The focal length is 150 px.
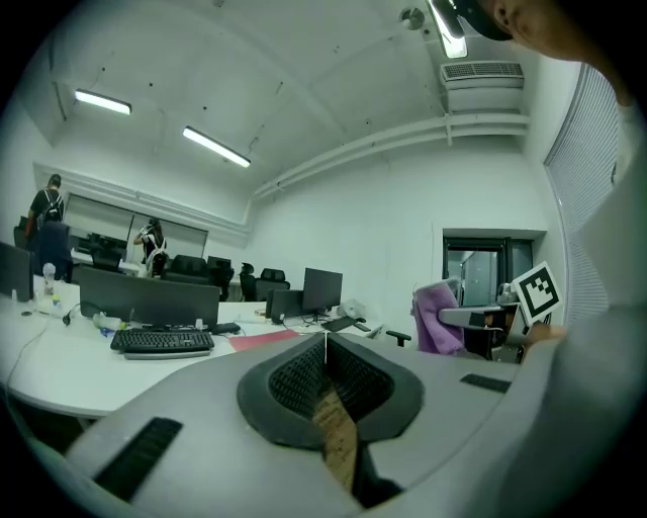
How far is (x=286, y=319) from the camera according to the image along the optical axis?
4.004 feet

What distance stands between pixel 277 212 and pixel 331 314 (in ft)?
8.184

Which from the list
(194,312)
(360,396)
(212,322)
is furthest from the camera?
(212,322)

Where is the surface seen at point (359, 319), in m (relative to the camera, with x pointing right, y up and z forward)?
(0.354, -0.618, 1.469)

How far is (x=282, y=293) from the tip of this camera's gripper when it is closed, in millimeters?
1144

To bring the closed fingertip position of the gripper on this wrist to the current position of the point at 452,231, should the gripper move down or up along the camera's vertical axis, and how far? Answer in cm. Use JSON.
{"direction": "up", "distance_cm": 34.2}

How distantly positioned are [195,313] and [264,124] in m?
2.793

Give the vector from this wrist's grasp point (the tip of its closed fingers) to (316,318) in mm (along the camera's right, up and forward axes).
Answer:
(-80, -508, 1265)

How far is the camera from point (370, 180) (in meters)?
1.963

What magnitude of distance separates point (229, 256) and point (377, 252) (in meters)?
3.470

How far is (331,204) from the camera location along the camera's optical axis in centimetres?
231.1

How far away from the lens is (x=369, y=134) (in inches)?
73.87

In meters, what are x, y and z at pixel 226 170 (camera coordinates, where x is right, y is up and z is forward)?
(-2.221, 2.008, 2.843)

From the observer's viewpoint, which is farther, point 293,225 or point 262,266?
point 262,266

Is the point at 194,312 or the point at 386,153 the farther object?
the point at 386,153

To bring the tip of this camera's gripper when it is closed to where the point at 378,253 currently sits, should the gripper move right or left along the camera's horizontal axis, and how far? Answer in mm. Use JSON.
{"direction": "right", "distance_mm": 630}

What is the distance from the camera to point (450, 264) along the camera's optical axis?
4.741ft

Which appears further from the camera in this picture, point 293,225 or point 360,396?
point 293,225

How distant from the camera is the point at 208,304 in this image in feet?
2.473

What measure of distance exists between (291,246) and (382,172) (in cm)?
188.4

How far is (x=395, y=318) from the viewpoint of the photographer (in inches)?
58.73

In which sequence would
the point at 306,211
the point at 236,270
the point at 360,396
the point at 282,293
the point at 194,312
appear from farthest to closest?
the point at 236,270 > the point at 306,211 > the point at 282,293 > the point at 194,312 > the point at 360,396

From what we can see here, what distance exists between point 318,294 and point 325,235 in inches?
44.75

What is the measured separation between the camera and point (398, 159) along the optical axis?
1.746m

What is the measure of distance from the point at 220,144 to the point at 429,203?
2.949 meters

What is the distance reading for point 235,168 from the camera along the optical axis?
9.187 ft

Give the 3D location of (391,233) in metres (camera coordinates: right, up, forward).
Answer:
(0.784, 0.296, 1.684)
